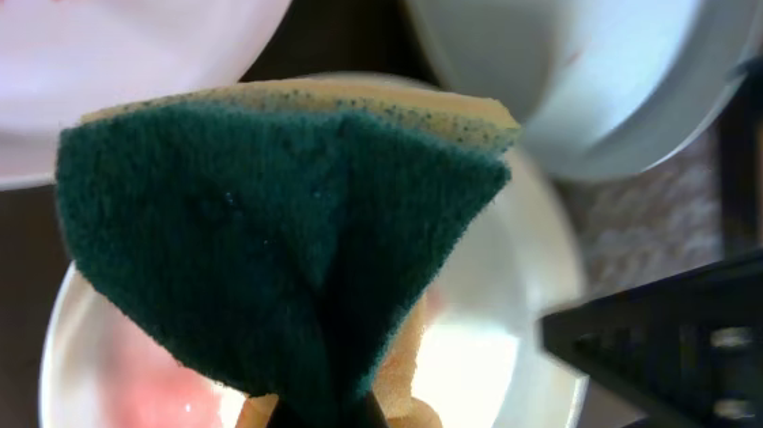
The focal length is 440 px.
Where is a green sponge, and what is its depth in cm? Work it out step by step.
Pixel: (265, 224)
Edge pixels: (67, 130), (418, 295)
Span in the image = √((418 - 67)² + (295 - 130)²) = 388 px
Physical span ≈ 6.6 cm
Distance = focal length · physical span / span in the image = 440 · 6.6 / 388 = 7.5 cm
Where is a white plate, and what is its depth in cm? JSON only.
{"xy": [501, 393], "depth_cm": 18.5}
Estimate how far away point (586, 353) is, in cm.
16.6
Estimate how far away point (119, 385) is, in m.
0.140
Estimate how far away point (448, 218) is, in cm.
7.3
